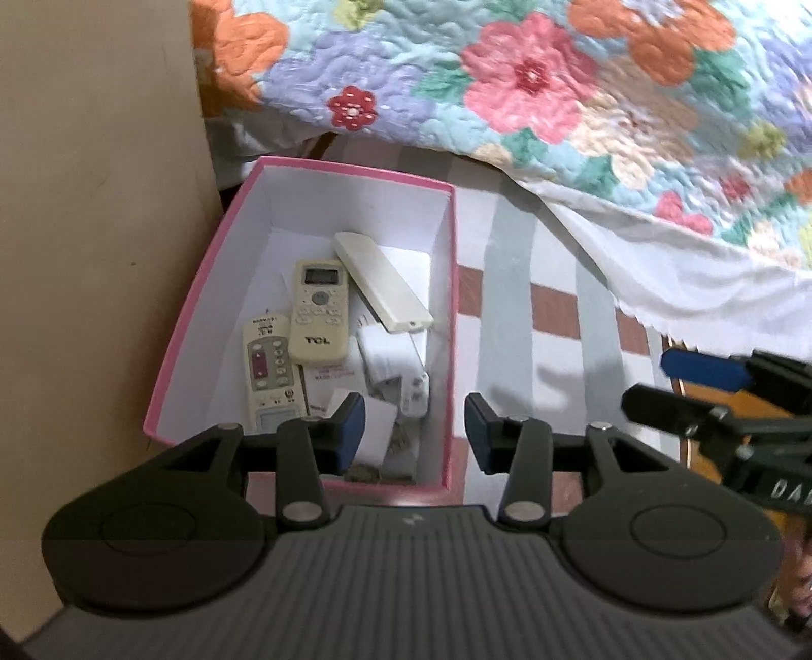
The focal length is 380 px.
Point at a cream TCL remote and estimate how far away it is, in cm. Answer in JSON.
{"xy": [319, 324], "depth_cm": 33.7}
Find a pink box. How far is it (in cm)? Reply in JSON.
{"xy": [285, 214], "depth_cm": 39.7}
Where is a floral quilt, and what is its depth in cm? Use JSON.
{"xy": [675, 110], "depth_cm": 28.4}
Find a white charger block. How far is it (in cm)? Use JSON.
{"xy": [381, 416], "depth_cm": 28.7}
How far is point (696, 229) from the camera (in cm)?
39.0
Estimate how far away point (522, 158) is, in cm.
36.3
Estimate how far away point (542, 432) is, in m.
0.089
